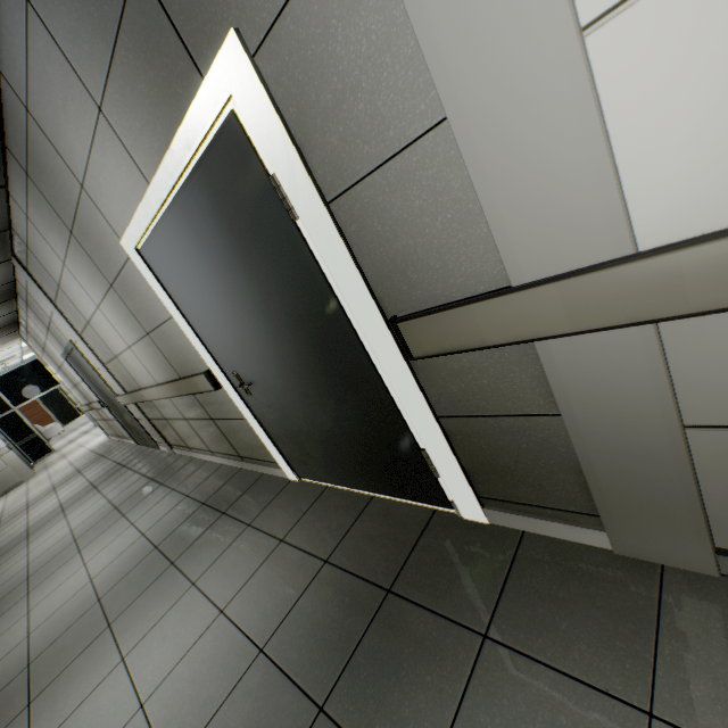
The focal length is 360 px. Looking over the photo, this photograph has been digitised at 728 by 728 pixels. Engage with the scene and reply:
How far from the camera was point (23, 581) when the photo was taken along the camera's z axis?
4070mm

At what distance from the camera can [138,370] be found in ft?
13.8

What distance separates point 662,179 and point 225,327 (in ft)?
7.03

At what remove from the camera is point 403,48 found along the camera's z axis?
0.92 m

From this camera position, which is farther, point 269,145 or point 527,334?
point 269,145

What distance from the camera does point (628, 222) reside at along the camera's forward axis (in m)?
0.82

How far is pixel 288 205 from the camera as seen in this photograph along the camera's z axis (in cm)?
141

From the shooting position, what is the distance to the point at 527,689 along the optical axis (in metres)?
1.18

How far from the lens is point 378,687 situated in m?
1.40

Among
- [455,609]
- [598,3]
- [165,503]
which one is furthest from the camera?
[165,503]

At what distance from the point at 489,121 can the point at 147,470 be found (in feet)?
20.6

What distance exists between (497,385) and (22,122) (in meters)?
3.39

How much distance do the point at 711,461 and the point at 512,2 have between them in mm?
1250

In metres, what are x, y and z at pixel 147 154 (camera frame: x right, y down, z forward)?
(-1.07, -1.03, 1.79)

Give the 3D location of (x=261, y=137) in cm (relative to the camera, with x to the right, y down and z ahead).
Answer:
(-37, -81, 129)

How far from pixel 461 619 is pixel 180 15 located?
8.04 ft

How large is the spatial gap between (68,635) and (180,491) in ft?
4.98

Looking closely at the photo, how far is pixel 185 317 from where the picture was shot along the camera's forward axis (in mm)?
2582

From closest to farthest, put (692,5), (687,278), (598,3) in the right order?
(692,5), (598,3), (687,278)

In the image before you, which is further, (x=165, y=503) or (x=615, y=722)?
(x=165, y=503)

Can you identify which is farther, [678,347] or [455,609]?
[455,609]

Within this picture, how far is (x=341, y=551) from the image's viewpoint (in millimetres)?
2109

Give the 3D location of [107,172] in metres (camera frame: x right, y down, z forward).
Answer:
(-1.49, -1.11, 2.12)
